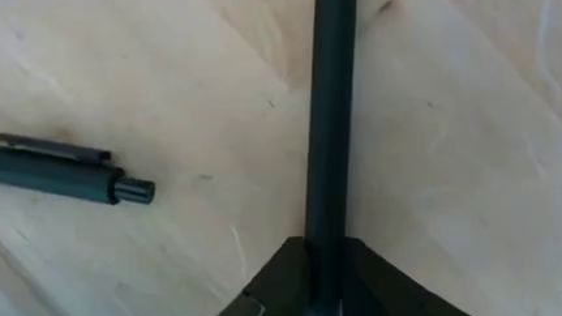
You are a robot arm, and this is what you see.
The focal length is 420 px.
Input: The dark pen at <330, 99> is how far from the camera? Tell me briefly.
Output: Estimated at 9.5cm.
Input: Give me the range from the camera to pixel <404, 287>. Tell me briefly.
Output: Roughly 7.5cm.
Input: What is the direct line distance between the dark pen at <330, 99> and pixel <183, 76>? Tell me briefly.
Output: Somewhere around 3.6cm.
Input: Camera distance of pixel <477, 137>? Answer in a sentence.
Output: It's about 9.8cm away.
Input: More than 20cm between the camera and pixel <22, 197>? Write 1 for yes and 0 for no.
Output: 0
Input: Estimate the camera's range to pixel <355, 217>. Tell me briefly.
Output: 10.2cm or so.
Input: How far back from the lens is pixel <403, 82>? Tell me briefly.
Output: Depth: 9.9cm.
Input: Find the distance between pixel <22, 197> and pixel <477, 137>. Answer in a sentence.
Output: The distance is about 11.4cm.
